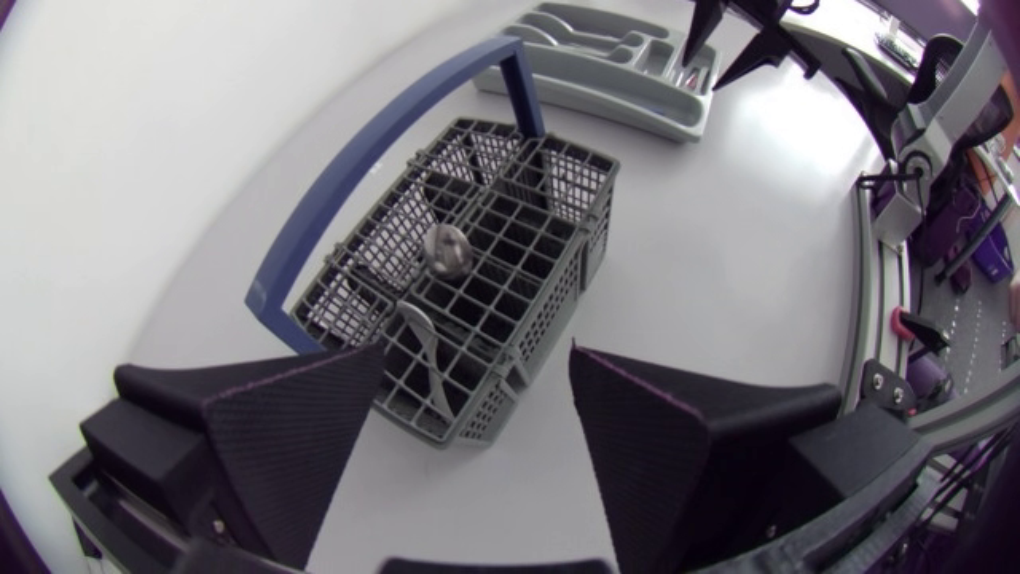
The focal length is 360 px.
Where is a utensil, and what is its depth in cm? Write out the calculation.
Location: (448, 246)
Edges: (448, 225), (448, 279)
Size in the image = 279 - 225 = 54 px
Real size ≈ 3.2 cm
Distance = focal length · real size / size in the image = 360 · 3.2 / 54 = 21.3 cm
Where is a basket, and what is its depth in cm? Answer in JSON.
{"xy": [504, 182], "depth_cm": 24.9}
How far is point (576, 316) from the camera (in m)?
0.313
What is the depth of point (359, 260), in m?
0.238
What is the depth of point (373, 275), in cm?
23.5
